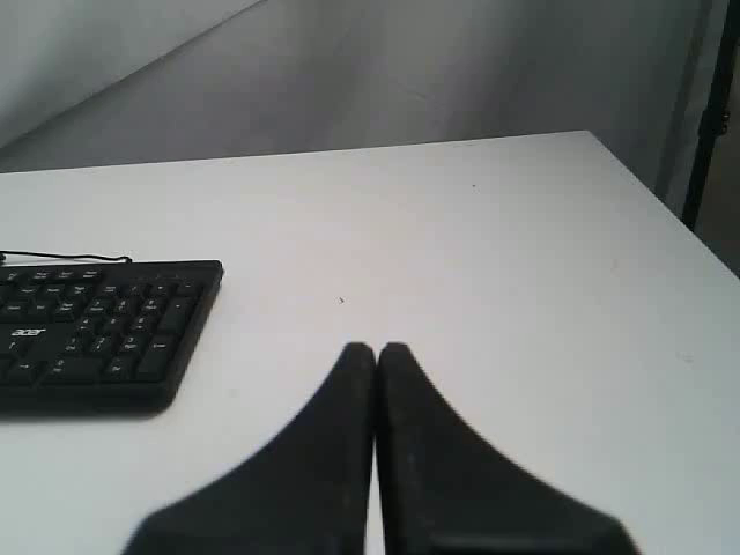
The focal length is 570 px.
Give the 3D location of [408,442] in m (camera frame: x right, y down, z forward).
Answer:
(0.005, 0.025, 0.077)

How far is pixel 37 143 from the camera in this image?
891 mm

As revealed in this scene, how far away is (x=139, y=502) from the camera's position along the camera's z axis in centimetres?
29.9

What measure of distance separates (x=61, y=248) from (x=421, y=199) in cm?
33.9

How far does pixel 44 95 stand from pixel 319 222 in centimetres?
57.0

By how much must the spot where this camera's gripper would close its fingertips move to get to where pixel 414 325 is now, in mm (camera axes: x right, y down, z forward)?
(30, 17, 285)

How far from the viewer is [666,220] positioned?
50.8 cm

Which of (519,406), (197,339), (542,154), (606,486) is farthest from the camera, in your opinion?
(542,154)

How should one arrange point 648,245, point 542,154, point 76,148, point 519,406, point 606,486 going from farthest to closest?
point 76,148 > point 542,154 > point 648,245 > point 519,406 > point 606,486

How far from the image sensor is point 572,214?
20.64 inches

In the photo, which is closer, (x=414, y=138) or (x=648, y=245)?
(x=648, y=245)

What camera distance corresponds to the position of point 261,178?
0.631 meters

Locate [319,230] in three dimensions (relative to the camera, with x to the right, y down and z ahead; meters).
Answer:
(-0.046, -0.022, 0.526)

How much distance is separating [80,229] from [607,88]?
2.494 ft

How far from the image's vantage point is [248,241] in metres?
0.517

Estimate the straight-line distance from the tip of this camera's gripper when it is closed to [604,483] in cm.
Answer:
22.4

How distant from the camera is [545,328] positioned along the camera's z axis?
39.4 cm

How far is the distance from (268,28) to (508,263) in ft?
1.820

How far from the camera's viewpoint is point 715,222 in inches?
35.69

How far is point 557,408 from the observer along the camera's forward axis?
33.5cm

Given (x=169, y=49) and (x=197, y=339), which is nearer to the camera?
(x=197, y=339)

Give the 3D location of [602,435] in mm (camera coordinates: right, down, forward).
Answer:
(129, 100, 318)

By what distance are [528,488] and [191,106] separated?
0.900m

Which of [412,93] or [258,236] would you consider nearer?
[258,236]

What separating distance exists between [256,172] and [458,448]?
1.961 ft

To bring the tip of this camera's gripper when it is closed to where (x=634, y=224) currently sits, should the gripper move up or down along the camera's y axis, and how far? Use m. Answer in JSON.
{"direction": "up", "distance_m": 0.060}

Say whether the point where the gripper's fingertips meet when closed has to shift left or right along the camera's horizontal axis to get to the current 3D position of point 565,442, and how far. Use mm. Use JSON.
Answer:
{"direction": "right", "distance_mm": 106}
